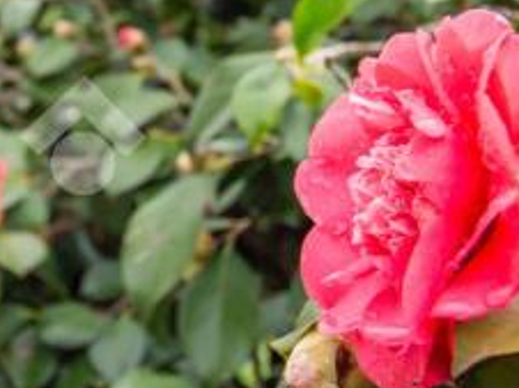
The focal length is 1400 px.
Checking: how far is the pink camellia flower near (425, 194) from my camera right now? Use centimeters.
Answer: Close to 33.9 cm.
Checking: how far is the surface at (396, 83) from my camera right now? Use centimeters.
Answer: Close to 34.8 cm.
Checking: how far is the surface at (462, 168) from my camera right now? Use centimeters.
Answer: Close to 33.7 cm.
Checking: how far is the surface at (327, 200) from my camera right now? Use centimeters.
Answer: Close to 35.7 cm.
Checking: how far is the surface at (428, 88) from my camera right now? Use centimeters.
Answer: Close to 34.4 cm.
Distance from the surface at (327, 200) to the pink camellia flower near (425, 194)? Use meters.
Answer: Somewhere around 0.028 m.
